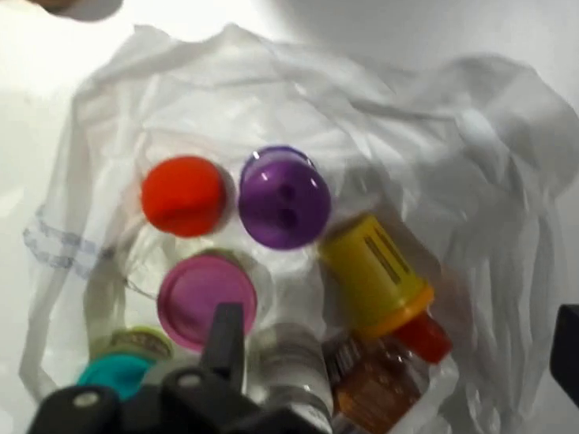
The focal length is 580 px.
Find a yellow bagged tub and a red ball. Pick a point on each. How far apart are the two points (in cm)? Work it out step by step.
Yellow bagged tub: pixel (377, 271), depth ≈ 30.6 cm
Red ball: pixel (182, 196), depth ≈ 29.8 cm
Offset across the image ≈ 10.8 cm
Depth offset = 30.6 − 29.8 = 0.8 cm
Total distance = √(offset across the image² + depth offset²) = √(10.8² + 0.8²) = 10.8 cm
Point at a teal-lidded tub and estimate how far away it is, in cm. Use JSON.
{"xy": [118, 376], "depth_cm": 29.8}
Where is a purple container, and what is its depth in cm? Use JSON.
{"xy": [285, 202], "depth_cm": 27.8}
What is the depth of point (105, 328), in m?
0.306
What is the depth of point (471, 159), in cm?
33.3
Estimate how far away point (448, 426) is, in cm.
36.7
